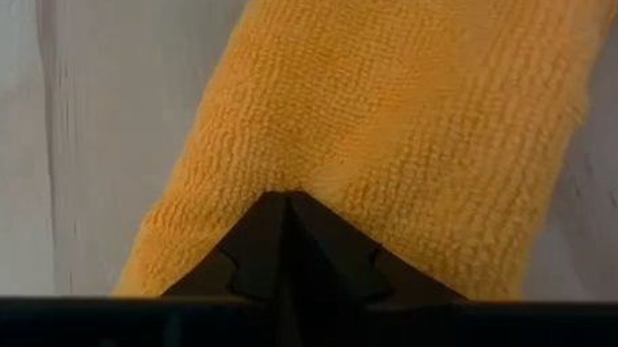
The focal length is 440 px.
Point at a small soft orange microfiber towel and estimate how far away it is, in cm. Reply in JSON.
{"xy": [426, 122], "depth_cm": 9.5}
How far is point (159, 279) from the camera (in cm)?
9.9
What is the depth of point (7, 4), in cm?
15.4
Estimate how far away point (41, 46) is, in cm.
14.2
